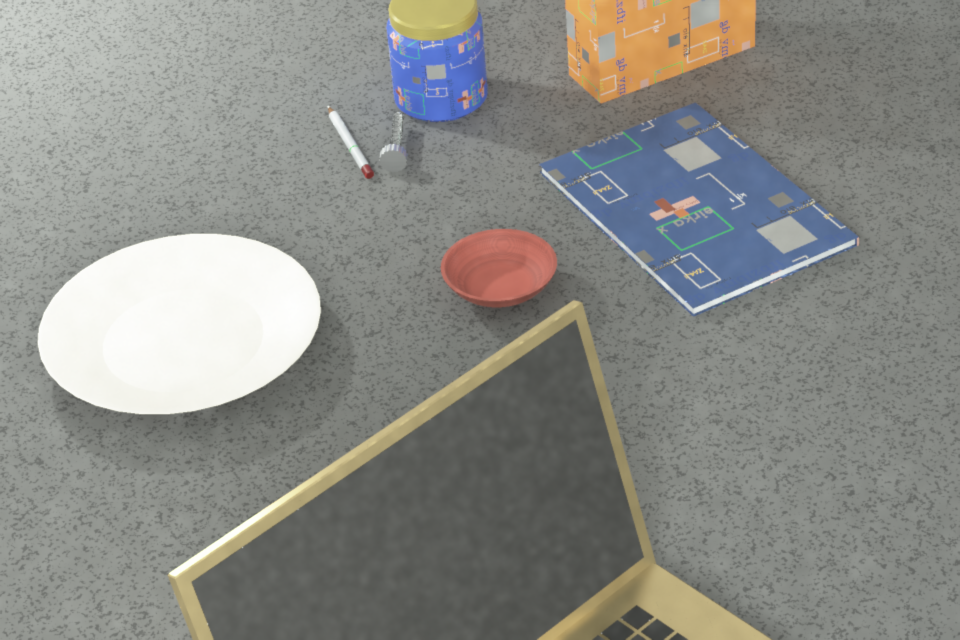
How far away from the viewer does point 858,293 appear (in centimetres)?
191.0

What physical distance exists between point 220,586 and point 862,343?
0.637 meters

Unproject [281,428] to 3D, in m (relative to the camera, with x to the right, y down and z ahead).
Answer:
(-0.151, 0.083, 1.831)

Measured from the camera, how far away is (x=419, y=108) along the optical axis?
2.122 m

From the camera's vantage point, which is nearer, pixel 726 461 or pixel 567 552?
pixel 567 552

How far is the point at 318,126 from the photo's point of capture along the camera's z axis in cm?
214.1

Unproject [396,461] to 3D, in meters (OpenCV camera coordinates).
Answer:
(-0.052, 0.089, 1.508)

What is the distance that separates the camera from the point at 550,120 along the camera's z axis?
2124mm

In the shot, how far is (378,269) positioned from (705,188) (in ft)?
0.932

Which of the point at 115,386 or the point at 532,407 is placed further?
the point at 115,386

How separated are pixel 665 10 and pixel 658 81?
0.237ft

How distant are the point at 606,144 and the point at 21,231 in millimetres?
507

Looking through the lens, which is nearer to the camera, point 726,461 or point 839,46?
point 726,461

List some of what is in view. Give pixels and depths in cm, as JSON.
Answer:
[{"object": "bowl", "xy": [499, 267], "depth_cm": 196.0}, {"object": "plate", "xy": [179, 324], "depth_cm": 193.0}]

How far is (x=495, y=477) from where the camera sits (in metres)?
1.565

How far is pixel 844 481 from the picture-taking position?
1.745 meters

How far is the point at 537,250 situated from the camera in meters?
1.953

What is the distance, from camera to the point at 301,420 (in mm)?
1837
